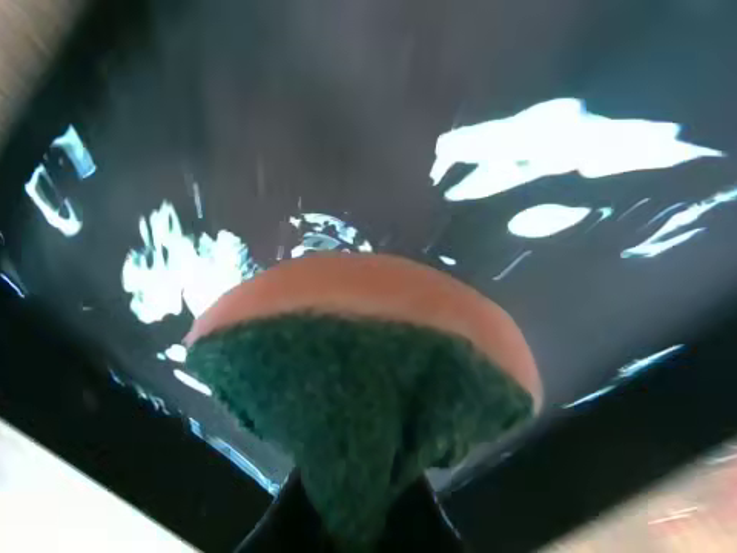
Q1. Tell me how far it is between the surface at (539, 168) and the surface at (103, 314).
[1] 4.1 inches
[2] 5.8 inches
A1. [2]

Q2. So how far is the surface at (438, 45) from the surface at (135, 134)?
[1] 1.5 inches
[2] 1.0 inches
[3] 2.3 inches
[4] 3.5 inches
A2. [4]

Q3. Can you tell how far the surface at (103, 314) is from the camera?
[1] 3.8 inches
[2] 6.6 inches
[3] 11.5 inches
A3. [2]

